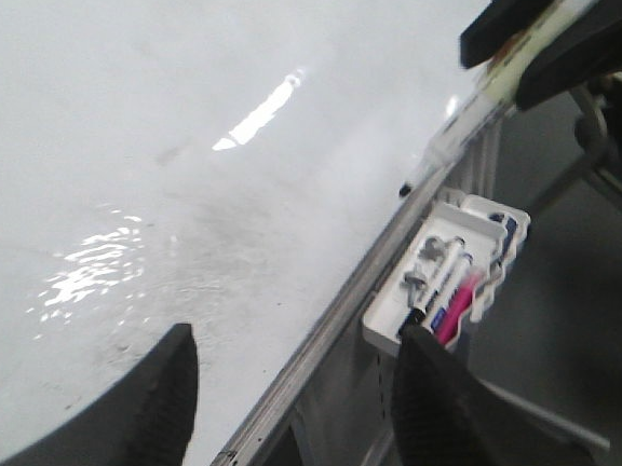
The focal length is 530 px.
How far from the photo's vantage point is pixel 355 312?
15.04 inches

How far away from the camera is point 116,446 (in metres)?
0.07

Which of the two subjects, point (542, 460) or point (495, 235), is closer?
point (542, 460)

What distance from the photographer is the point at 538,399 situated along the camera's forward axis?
1.22 metres

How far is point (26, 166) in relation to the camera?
27.1cm

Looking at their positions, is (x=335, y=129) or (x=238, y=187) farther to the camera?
(x=335, y=129)

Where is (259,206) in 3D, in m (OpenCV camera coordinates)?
(-0.034, -0.018, 0.354)

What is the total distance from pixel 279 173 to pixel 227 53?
3.49 inches

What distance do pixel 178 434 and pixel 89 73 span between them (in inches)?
10.13

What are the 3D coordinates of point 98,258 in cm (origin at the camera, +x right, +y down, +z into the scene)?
(-11.5, 1.4, 28.7)

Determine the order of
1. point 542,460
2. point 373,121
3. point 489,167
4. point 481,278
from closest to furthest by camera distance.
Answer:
point 542,460
point 373,121
point 481,278
point 489,167

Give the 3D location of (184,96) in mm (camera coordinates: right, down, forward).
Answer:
(-80, -87, 333)

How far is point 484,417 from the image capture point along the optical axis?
0.08 meters

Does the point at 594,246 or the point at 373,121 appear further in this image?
the point at 594,246

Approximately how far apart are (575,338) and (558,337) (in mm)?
36

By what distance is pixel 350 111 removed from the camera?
0.42 m

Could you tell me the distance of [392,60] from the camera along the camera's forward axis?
0.46 m

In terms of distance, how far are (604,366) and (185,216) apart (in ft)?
4.06

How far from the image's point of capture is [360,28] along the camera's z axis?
17.33 inches

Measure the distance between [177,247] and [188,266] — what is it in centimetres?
1.3

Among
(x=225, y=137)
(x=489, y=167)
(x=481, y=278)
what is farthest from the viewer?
(x=489, y=167)

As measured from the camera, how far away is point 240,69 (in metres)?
0.36

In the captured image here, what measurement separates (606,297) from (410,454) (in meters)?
1.47
